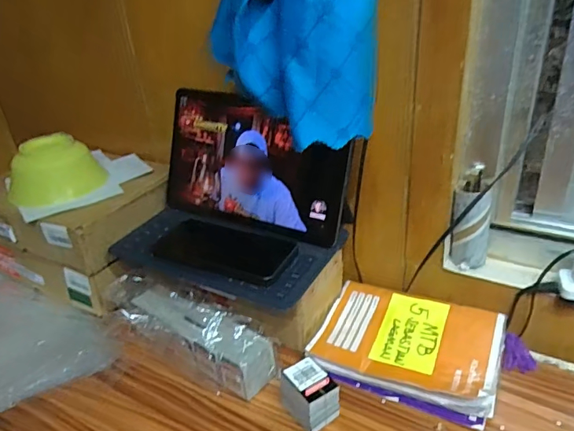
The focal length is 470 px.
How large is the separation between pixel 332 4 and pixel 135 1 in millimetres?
384

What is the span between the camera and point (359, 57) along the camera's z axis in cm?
41.6

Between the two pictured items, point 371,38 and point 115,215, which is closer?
point 371,38

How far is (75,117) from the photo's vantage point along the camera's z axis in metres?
1.115

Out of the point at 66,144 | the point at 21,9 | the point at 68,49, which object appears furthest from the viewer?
the point at 68,49

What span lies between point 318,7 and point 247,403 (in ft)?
1.349

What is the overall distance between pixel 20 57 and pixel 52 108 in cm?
12.6

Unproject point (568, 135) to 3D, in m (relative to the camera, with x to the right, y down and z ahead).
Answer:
(0.312, -0.088, 0.520)

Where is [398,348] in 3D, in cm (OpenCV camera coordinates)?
(13.1, 15.6, 55.1)

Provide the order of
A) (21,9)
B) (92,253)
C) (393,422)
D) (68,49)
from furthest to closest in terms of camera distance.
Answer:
1. (68,49)
2. (21,9)
3. (92,253)
4. (393,422)

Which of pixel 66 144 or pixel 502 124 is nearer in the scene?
pixel 502 124

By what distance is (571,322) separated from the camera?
0.545m

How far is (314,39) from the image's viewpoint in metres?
0.402

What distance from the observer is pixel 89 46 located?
1102 millimetres

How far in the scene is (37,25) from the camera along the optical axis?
100.7 cm

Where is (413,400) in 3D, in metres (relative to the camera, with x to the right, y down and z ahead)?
(0.134, 0.197, 0.499)

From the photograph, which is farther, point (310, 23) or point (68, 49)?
point (68, 49)

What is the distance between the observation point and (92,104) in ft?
3.731

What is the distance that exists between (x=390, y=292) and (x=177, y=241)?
11.51 inches

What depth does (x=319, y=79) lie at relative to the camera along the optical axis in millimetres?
413

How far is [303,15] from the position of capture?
398 mm

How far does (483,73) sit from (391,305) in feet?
0.970

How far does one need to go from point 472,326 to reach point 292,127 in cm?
33.4
